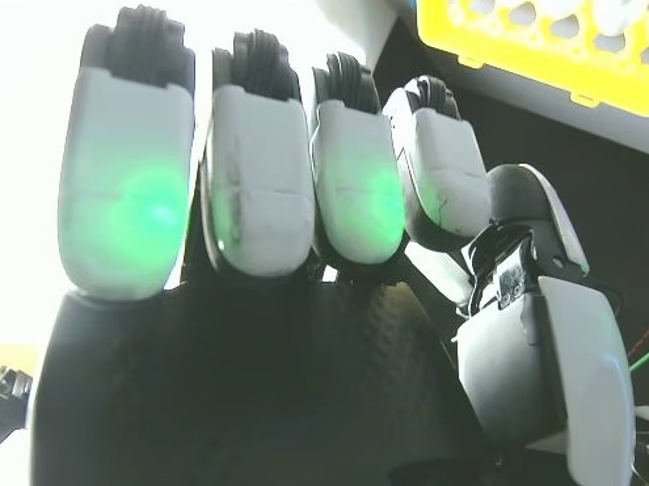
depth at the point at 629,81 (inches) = 14.6
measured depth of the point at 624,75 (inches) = 14.5
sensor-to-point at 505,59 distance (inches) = 16.9
